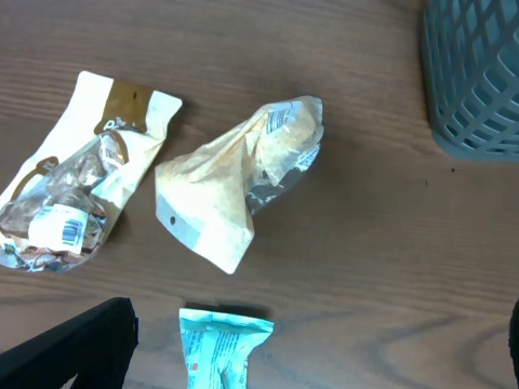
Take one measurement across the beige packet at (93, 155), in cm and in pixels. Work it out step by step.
Physical size ≈ 21.2 cm
Edge pixels: (7, 266), (146, 88)
Apparent size = sqrt((146 - 7)^2 + (266 - 88)^2) = 226 px
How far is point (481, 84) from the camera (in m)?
0.291
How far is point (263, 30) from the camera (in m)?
0.448
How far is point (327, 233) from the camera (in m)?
0.372
